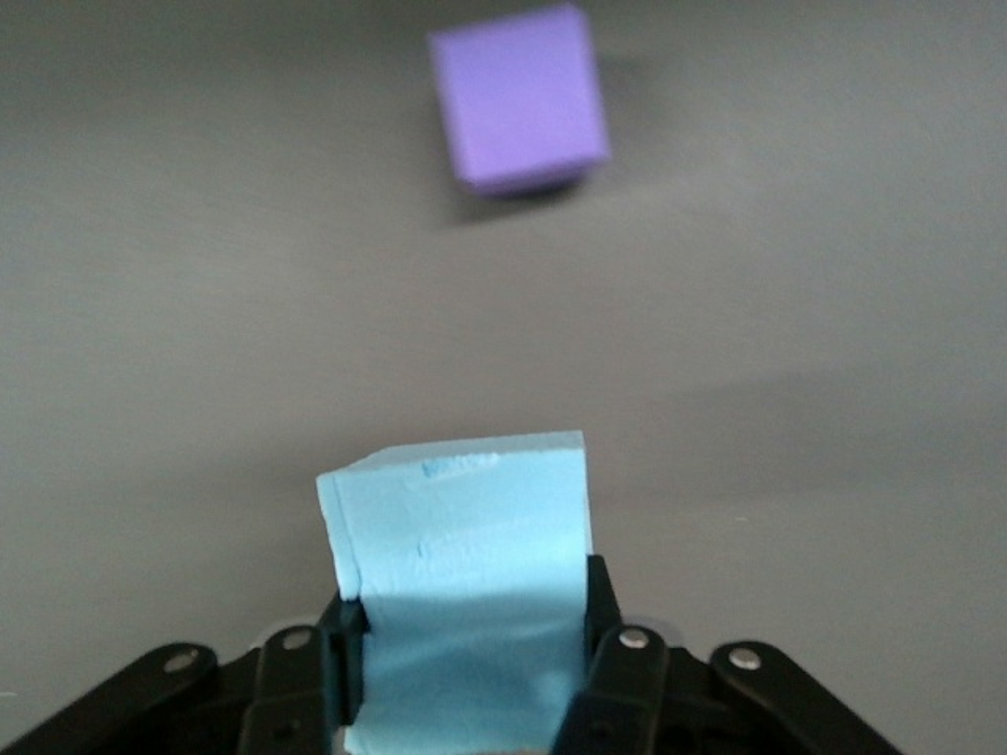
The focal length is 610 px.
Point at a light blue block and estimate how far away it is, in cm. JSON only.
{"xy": [460, 538], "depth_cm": 12.7}
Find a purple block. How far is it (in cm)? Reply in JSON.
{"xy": [520, 93], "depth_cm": 26.3}
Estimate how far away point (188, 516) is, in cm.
35.8
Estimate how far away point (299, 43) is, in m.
0.311
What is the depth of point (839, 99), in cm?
31.0
